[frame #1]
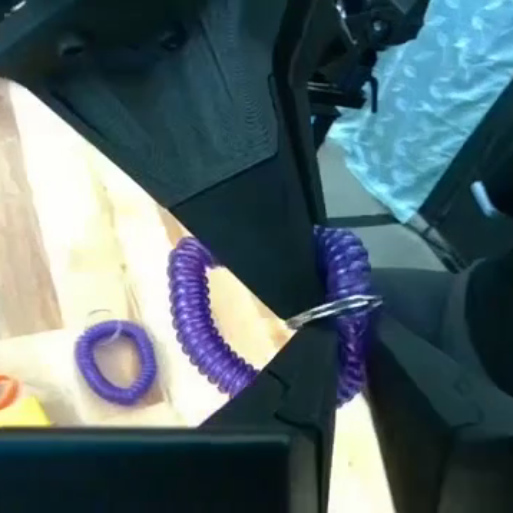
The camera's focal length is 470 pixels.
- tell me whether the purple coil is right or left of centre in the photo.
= left
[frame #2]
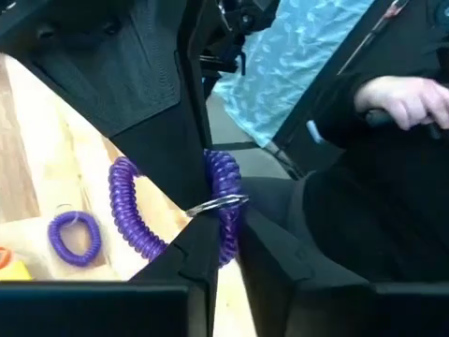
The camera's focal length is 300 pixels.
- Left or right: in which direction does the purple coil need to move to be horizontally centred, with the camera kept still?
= right
